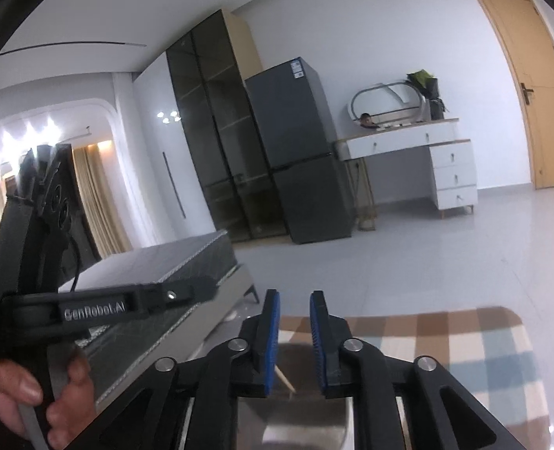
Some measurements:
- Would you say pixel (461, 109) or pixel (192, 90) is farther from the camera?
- Pixel (192, 90)
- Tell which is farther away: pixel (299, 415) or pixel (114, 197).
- Pixel (114, 197)
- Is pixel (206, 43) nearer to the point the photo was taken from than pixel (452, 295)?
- No
